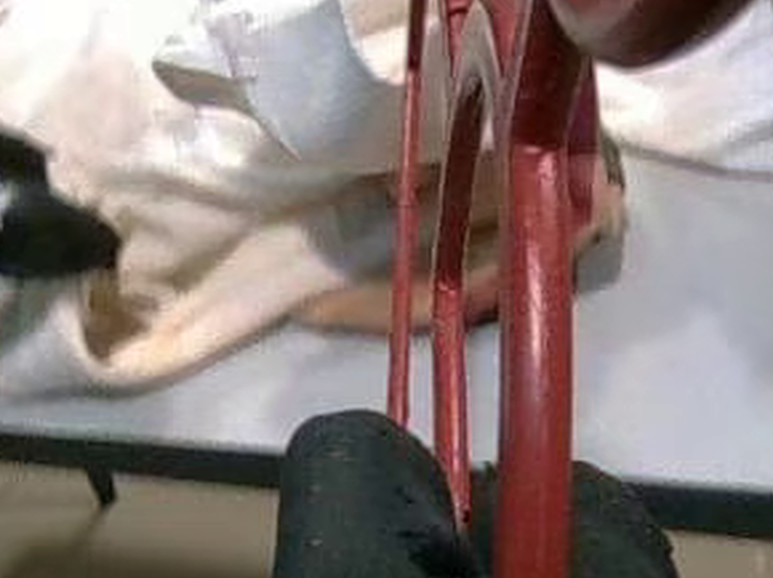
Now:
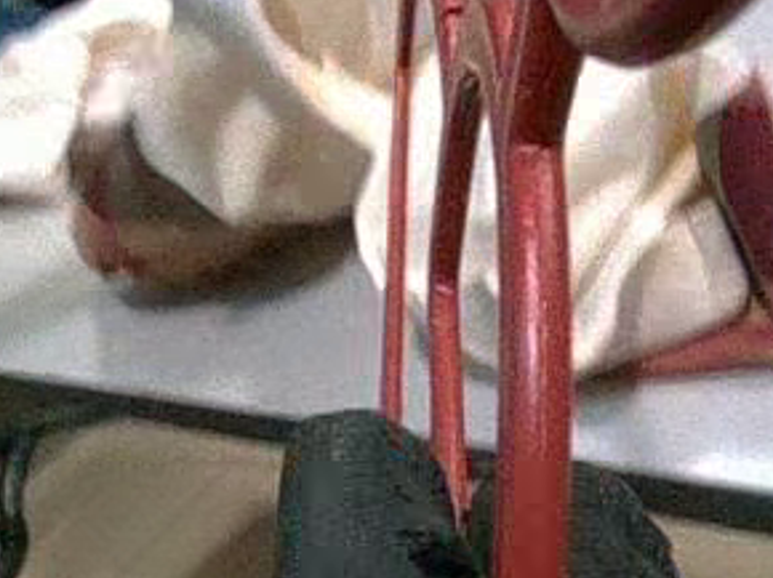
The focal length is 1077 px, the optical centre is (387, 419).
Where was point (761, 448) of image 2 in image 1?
hidden
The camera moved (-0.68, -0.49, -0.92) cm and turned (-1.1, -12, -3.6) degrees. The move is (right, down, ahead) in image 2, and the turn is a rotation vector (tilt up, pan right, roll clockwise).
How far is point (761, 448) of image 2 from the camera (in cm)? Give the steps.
Same point in image 1: hidden, so can't triangulate
Depth by eye ≈ 26.1 cm
